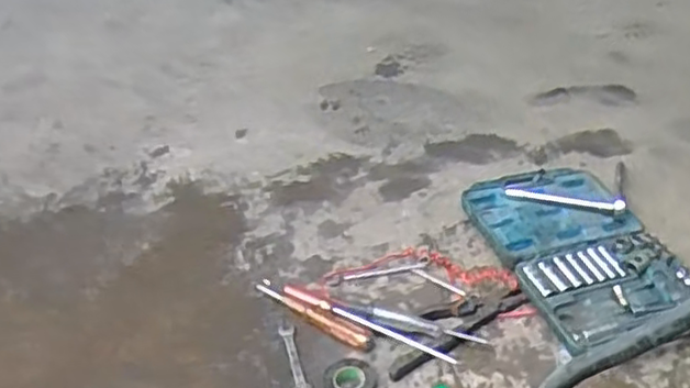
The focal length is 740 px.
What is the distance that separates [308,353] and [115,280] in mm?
312

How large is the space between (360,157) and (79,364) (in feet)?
1.836

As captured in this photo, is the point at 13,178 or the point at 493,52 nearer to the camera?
the point at 13,178

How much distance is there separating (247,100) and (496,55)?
21.00 inches

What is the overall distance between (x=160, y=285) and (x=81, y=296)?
105 mm

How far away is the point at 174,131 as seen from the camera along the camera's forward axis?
1397mm

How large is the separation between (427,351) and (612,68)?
86.6 centimetres

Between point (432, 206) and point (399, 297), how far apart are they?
0.203 m

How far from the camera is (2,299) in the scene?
1.074m

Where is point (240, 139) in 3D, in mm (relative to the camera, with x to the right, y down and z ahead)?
(-186, -100, 1368)

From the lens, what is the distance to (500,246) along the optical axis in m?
1.046

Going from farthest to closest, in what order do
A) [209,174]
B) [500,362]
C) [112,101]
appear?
[112,101], [209,174], [500,362]

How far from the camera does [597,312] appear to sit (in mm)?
936

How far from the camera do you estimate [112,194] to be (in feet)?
4.061

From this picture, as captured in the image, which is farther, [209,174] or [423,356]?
[209,174]

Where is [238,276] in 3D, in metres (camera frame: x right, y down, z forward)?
(-0.148, 0.117, 1.088)

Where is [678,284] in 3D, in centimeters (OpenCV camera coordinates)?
(45.9, 12.5, 98.0)

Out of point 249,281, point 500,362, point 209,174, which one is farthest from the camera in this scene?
point 209,174

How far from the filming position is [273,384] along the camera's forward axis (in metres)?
0.933

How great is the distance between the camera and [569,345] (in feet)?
2.928

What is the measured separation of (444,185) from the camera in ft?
3.996

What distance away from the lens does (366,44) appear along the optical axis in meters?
1.603

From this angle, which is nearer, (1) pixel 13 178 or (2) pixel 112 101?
(1) pixel 13 178
